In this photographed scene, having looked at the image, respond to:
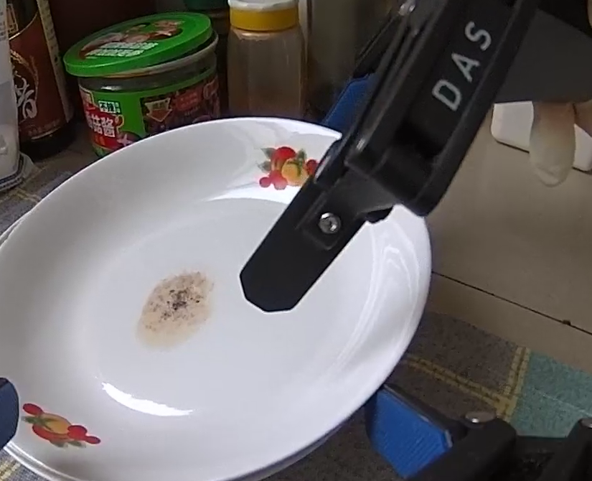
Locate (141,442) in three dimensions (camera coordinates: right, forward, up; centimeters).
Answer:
(-4.5, 15.0, -6.2)

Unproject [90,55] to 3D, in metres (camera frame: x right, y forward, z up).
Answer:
(-0.129, 0.314, 0.122)

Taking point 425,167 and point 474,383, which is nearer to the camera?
point 425,167

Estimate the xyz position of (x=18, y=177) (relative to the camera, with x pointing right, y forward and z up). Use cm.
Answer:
(-18.0, 31.5, 4.3)

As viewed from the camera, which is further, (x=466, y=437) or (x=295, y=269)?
(x=295, y=269)

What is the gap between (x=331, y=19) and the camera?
339 millimetres

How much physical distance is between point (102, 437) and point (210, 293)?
7.4 centimetres

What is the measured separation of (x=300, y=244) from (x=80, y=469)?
0.287 ft

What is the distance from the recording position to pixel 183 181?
0.793 feet

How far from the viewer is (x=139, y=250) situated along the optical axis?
8.87 inches

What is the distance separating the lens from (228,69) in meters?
0.36

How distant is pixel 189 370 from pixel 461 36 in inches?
5.35

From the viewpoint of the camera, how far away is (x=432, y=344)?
0.764 feet

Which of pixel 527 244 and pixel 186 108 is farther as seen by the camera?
pixel 186 108

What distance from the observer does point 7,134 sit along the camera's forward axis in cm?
30.0

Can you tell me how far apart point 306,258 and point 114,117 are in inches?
9.28

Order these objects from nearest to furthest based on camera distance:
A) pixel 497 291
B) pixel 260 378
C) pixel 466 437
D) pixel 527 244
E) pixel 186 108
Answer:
pixel 466 437
pixel 260 378
pixel 497 291
pixel 527 244
pixel 186 108

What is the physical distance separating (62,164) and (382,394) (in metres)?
0.30

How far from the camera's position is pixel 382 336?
0.16m

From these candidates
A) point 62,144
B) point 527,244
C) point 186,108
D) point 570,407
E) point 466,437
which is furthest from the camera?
point 62,144

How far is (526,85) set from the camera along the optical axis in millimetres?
147

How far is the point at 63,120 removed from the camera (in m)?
0.35

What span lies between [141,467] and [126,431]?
0.069ft
